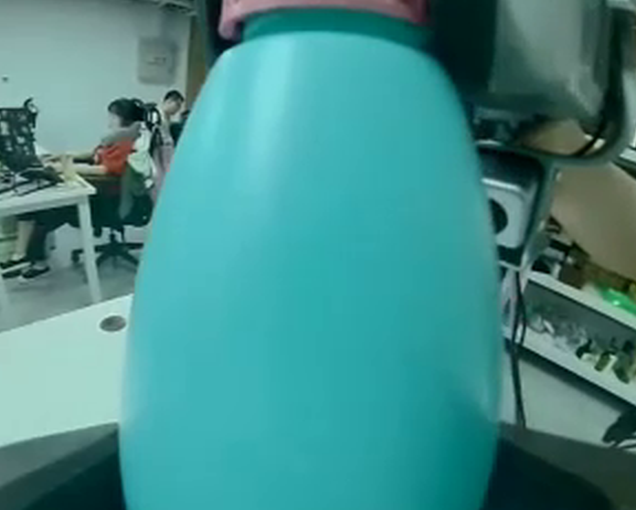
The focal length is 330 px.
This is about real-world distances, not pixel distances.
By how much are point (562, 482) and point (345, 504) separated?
9.4 centimetres

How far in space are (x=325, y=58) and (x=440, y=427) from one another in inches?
3.90

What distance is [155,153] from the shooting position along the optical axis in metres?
2.029

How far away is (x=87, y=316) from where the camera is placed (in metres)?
0.625

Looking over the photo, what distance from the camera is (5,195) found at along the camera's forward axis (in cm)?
118.4

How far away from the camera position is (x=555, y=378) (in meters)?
1.959

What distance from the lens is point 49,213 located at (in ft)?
5.646

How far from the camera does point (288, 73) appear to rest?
0.275ft

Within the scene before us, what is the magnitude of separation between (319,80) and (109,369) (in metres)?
0.633

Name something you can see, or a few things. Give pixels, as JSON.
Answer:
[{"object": "spray bottle", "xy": [305, 334]}]

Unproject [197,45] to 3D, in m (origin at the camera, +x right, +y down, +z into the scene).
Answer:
(-1.703, -3.075, 4.216)

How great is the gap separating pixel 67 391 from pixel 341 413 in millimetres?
605

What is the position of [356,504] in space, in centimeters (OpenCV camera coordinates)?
(1.0, 6.2, 7.1)

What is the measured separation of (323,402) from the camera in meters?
0.070

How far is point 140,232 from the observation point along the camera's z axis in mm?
2823
